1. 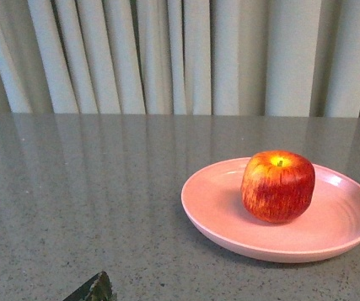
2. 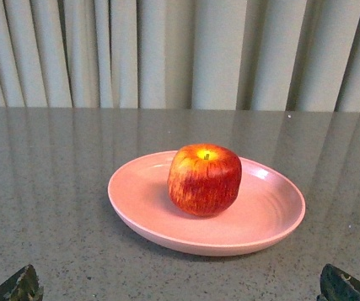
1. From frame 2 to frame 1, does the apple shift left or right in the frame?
Right
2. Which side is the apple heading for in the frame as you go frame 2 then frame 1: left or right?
Right
